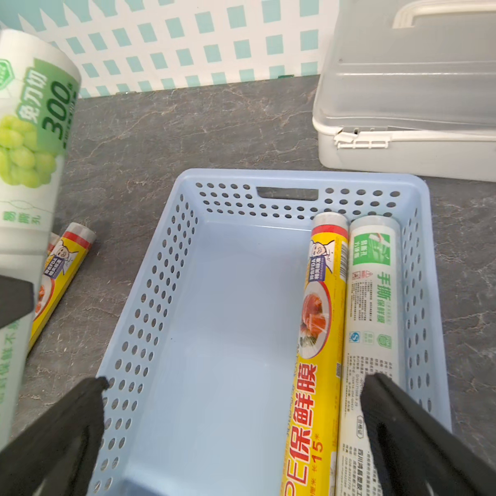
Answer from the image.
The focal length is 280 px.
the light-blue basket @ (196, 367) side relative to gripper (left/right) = left
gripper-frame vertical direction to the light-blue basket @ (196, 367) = down
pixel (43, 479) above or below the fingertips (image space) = below
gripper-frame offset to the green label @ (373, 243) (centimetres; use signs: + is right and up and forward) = +13.7, -3.5, +17.9
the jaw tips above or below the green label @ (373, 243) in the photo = below
